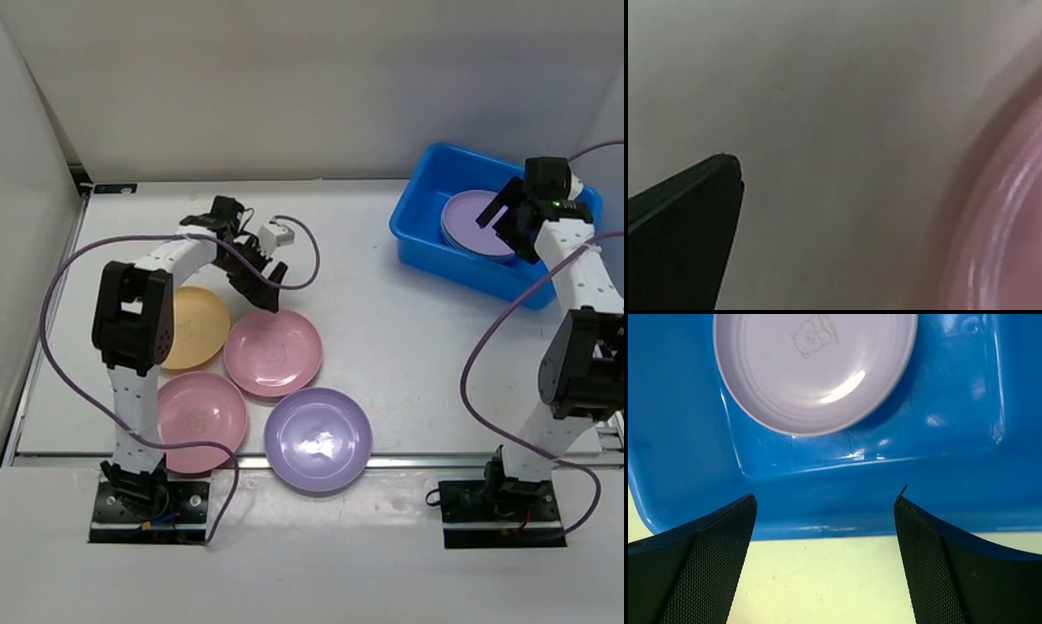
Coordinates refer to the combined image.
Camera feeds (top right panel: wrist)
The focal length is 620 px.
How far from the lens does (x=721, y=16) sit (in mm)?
153

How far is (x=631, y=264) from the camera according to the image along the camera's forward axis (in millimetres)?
105

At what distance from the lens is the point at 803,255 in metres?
0.180

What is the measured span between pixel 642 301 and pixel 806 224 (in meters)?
0.072

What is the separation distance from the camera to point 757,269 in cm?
18.0

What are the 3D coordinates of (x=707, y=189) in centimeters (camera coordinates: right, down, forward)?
(-2.6, 0.7, 13.6)

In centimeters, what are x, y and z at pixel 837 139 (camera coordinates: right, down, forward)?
(0.1, -0.4, 16.9)

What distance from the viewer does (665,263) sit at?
11.7cm

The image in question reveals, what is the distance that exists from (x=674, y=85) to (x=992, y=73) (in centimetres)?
8.4

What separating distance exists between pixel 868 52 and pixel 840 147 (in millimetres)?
27

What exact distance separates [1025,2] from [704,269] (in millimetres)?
105

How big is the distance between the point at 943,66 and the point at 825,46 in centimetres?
3.3

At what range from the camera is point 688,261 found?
0.127m

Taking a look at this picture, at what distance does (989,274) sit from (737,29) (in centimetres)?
10.5

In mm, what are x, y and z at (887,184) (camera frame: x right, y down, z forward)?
(15, 8, 176)

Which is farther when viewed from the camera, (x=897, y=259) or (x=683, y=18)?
(x=897, y=259)

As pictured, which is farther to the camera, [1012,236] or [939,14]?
[1012,236]

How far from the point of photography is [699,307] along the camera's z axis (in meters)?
0.134

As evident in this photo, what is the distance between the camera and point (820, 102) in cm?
16.4

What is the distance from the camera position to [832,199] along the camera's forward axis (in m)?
0.175
